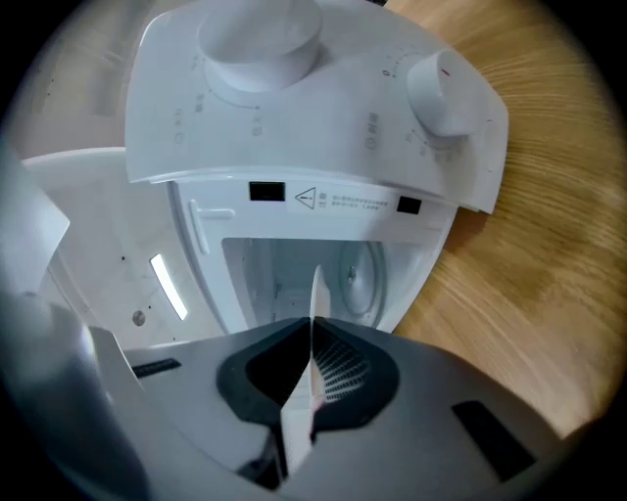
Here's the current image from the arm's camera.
Find the depth of pixel (x=208, y=218). Report lengths in inches. 3.6
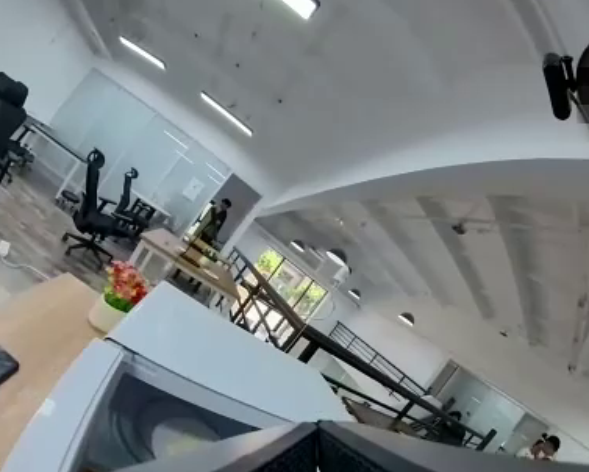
Find the depth of pixel (x=257, y=102). Report lengths in inches. 186.3
